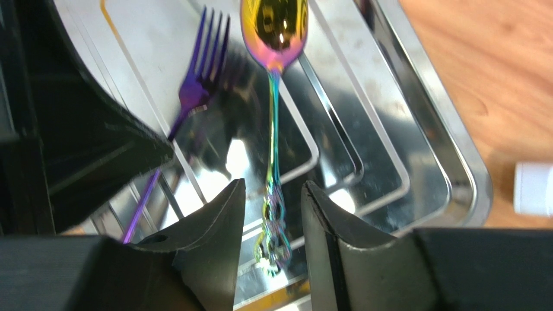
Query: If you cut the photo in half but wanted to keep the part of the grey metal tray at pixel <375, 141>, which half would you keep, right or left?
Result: right
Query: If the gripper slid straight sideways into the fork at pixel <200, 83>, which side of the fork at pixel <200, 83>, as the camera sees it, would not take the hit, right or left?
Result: left
